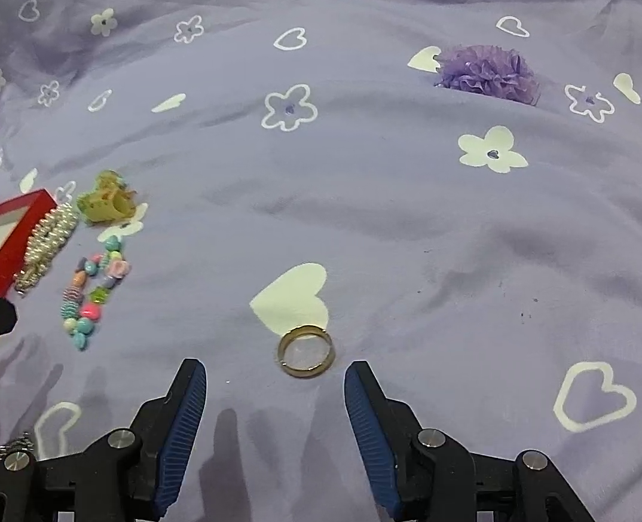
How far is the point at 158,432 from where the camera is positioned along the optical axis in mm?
75

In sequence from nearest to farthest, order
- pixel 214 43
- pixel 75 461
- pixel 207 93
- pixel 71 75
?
pixel 75 461 < pixel 207 93 < pixel 214 43 < pixel 71 75

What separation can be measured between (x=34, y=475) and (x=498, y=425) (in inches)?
5.50

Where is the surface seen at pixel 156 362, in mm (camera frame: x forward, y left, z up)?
(161, 78, -49)

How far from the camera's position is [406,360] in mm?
138

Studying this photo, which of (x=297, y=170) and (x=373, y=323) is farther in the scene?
(x=297, y=170)

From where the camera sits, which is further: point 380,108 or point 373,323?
point 380,108

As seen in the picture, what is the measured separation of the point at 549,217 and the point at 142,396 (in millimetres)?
216

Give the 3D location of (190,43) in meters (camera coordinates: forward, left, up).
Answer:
(0.371, 0.149, 0.267)

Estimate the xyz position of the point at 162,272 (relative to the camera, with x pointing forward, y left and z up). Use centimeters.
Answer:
(19.7, 9.0, -0.6)

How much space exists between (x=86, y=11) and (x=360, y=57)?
15.85 inches

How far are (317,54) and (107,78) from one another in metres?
0.293

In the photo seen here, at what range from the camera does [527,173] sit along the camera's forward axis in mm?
180

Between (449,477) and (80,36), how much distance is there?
601mm

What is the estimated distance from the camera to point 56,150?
0.356 meters

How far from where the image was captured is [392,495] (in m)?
0.068

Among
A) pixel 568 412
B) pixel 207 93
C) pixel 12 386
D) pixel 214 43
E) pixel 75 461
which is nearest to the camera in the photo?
pixel 75 461

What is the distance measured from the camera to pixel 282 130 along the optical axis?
0.815 ft

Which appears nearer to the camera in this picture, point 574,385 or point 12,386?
point 574,385

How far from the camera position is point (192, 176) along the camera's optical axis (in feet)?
0.795

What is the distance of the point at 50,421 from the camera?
5.62 inches

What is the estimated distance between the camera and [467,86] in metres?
0.221

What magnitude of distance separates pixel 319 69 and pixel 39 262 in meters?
0.292
